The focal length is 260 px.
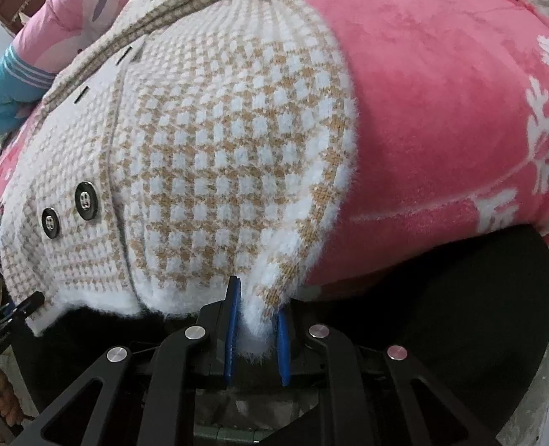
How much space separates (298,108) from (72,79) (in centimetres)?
38.5

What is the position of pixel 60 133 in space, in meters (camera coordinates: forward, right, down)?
(0.186, -0.221, -0.093)

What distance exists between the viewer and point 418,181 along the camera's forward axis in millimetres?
116

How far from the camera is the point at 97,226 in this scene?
0.479 feet

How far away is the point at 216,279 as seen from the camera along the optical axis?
0.131 m

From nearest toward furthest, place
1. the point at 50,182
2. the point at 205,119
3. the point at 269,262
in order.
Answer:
the point at 269,262
the point at 205,119
the point at 50,182

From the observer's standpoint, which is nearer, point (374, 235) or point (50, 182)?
point (374, 235)

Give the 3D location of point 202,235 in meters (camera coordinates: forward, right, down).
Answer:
(0.126, -0.036, 0.007)

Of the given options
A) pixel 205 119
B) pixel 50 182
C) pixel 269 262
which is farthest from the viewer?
pixel 50 182

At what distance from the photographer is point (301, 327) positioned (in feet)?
0.281

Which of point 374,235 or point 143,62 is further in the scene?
point 143,62

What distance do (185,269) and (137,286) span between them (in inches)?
1.62

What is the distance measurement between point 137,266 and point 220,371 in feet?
0.322

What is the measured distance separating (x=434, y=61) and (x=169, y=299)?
20.1cm

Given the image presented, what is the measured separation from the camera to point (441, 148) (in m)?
0.107

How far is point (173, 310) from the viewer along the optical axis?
133 mm

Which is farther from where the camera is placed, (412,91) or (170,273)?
(170,273)

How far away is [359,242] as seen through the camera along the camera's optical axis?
0.136 meters

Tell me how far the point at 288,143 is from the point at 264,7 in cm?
15.5

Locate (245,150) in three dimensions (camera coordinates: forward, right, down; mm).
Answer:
(118, -13, -34)

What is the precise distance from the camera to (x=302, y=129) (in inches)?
4.34

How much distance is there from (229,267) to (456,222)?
133 mm

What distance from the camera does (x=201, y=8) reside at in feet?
0.726
